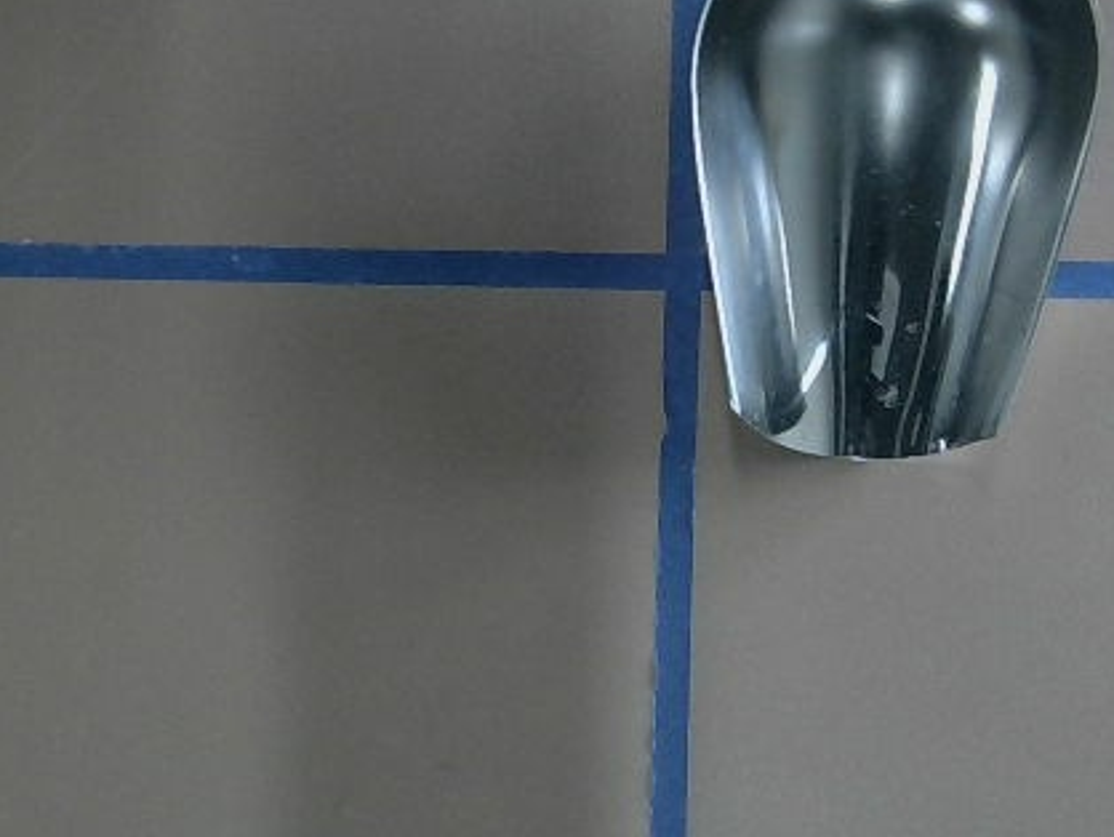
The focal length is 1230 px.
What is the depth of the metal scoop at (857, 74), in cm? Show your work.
Actual size ≈ 10.2 cm
Edge pixels: (691, 74), (1096, 74)
Size in the image = 1096 - 691 = 405 px
Depth = focal length × actual size / size in the image = 1230 × 10.2 / 405 = 31.0 cm
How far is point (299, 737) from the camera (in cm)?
35.2
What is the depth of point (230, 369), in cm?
35.3
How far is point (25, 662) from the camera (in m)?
0.357
